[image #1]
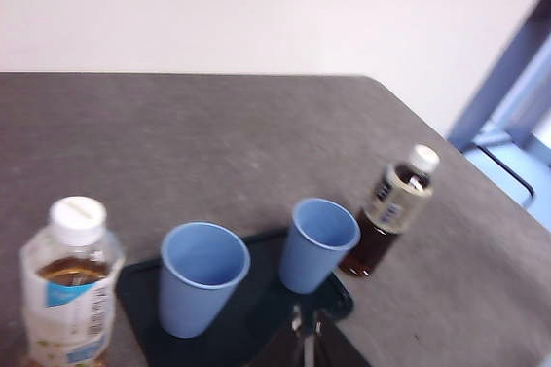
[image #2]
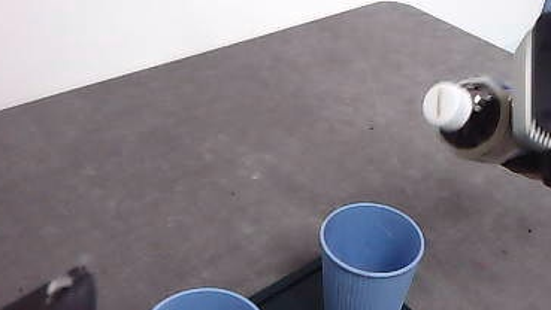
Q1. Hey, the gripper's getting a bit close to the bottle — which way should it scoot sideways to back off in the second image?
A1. Left.

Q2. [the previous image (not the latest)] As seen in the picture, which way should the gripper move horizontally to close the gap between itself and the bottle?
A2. Left.

